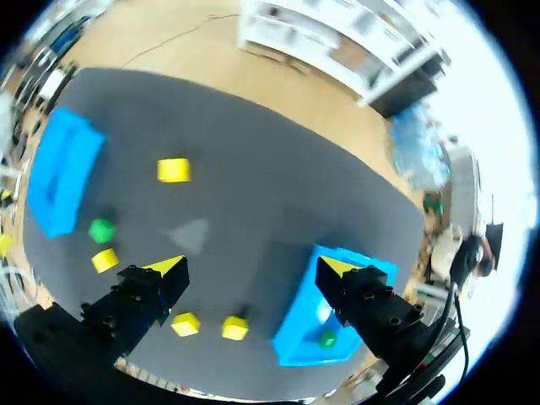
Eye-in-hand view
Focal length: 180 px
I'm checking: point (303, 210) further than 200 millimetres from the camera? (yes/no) yes
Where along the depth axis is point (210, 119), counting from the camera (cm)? roughly 27.4 centimetres
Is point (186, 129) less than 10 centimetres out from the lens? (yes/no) no
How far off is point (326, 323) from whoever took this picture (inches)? roughly 10.9 inches
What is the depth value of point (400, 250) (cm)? roughly 32.0 centimetres
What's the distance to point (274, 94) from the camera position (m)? roughly 1.109 metres
